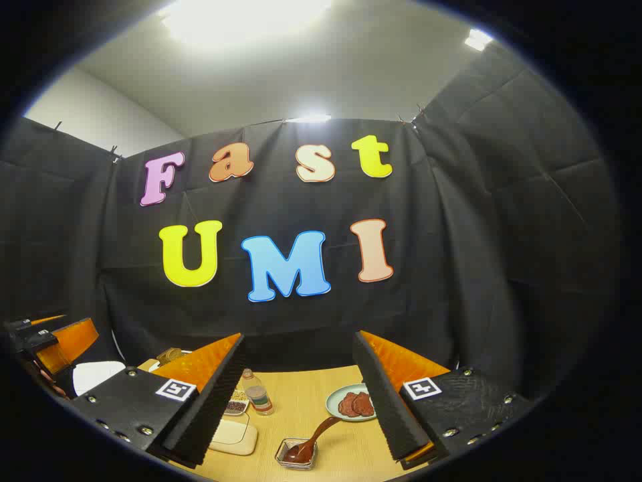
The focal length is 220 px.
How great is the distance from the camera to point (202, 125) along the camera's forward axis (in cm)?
203.7

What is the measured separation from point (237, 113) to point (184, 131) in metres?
0.811

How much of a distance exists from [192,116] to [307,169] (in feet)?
7.098

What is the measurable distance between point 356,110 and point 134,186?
2.491m

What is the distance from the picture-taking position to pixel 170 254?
0.801 m

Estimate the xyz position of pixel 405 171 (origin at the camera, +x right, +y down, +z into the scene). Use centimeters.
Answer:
(42.7, -39.2, 95.8)

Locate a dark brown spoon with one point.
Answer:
(317,432)

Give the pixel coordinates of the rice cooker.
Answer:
[97, 375]

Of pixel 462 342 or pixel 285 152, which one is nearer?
pixel 462 342

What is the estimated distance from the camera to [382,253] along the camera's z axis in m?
0.903

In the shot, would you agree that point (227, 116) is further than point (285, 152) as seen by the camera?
Yes

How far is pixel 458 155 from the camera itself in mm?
737

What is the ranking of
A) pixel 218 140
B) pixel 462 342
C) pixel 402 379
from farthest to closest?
pixel 218 140, pixel 462 342, pixel 402 379

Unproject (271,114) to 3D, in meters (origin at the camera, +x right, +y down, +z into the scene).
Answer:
(-0.547, -1.746, 2.116)

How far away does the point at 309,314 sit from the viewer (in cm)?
84.3

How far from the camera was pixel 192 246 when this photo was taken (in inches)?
32.95

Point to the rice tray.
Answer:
(236, 436)

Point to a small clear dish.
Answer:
[292,457]

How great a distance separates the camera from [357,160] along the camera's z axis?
3.225ft

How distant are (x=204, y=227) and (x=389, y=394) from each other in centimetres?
97.6

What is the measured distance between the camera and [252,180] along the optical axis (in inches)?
36.54

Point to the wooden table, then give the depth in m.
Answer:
(305, 402), 0.492 m
